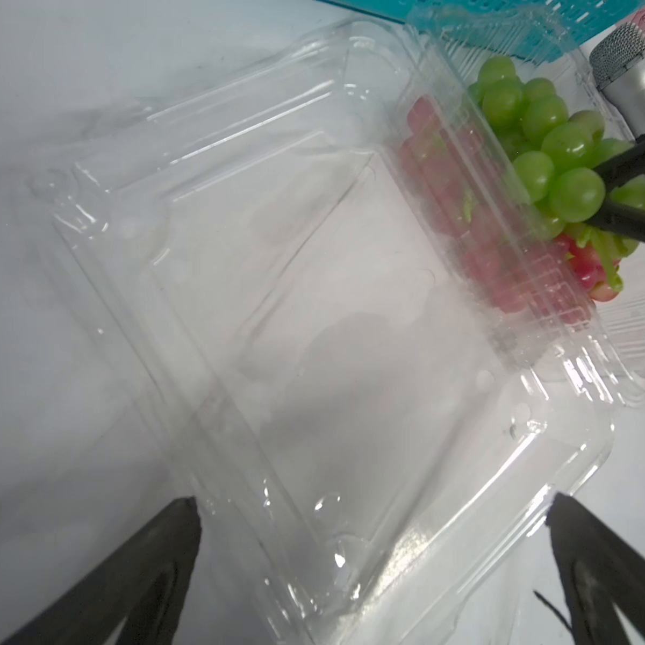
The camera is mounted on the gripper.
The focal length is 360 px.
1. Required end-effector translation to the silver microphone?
right by 22.1 cm, then up by 12.6 cm, then forward by 31.3 cm
